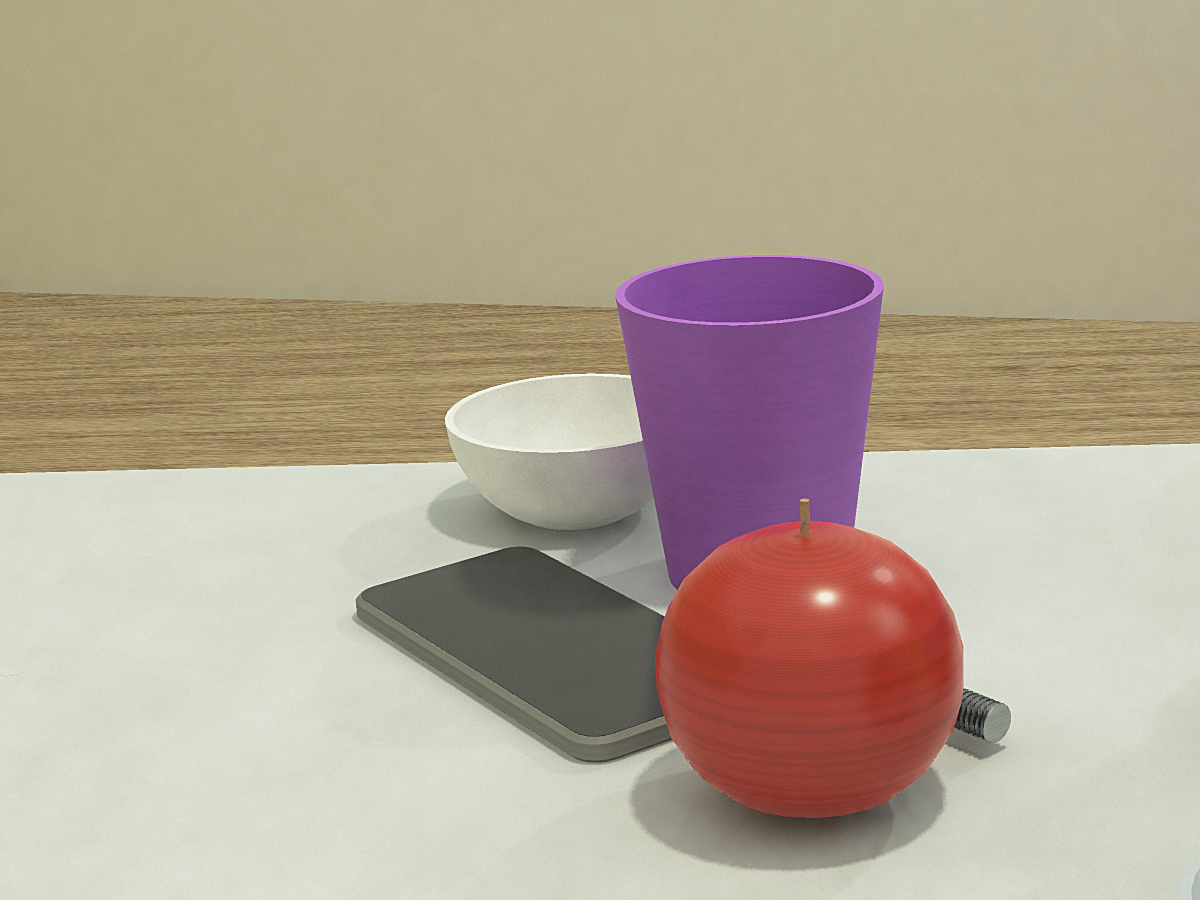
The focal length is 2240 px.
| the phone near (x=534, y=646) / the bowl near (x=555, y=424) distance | 18 centimeters |
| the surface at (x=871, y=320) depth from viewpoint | 72 centimeters |
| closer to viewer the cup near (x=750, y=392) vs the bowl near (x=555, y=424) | the cup |
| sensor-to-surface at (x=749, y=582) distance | 58 centimeters |
